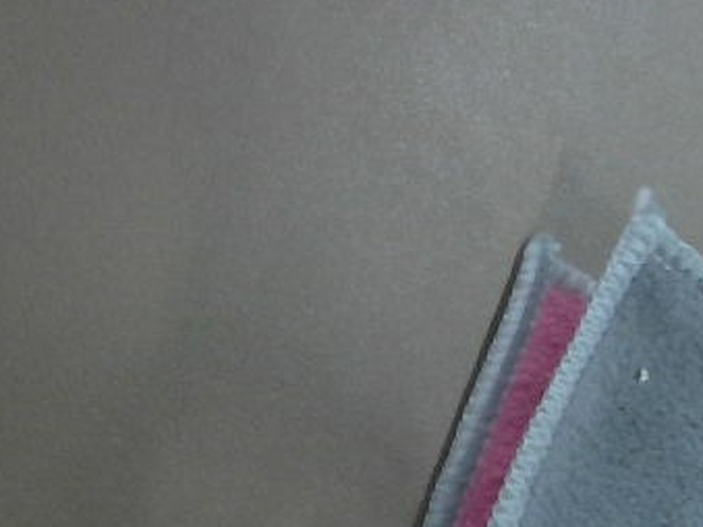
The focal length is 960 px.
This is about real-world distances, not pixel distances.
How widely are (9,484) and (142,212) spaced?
0.151 ft

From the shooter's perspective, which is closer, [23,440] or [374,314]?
[23,440]

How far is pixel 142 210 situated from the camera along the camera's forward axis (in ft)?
0.52

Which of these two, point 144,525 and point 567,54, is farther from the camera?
point 567,54

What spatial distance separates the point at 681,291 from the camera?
0.20 metres

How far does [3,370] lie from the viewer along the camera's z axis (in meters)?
0.14

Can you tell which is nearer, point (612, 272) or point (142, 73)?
point (142, 73)

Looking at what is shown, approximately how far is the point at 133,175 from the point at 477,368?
0.237ft

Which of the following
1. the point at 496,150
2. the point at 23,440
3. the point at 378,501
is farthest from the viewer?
the point at 496,150

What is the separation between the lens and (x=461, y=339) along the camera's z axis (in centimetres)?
18.0

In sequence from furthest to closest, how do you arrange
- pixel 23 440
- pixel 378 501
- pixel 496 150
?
pixel 496 150
pixel 378 501
pixel 23 440

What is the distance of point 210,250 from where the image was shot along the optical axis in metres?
0.16

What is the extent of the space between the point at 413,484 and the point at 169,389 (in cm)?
4.8

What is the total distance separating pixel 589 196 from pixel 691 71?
4.5 centimetres

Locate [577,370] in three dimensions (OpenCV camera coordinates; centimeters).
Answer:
(4.3, 2.1, 18.3)

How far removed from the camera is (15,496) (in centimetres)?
14.3

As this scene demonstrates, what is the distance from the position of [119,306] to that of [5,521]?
0.118ft

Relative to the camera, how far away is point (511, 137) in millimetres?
192

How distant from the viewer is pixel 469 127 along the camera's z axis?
18.8 cm

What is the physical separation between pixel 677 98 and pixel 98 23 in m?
0.13

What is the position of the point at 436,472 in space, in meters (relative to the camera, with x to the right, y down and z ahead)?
(0.016, 0.038, 0.175)

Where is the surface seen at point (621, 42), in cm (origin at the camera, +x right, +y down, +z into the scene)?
(5.9, -4.8, 20.8)

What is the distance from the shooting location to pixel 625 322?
19.4 centimetres
